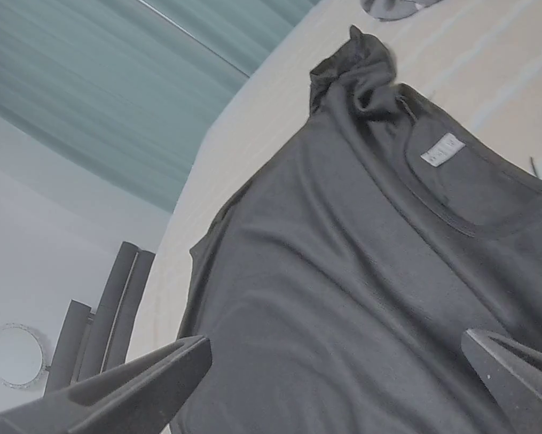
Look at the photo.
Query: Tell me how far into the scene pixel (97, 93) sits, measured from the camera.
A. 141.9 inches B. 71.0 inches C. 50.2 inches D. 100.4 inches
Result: B.
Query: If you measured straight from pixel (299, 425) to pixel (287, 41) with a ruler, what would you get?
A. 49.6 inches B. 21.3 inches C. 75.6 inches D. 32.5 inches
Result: A.
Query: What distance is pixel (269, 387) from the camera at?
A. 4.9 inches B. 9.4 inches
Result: B.
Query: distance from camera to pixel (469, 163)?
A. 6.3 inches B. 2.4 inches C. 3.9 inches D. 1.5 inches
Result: A.
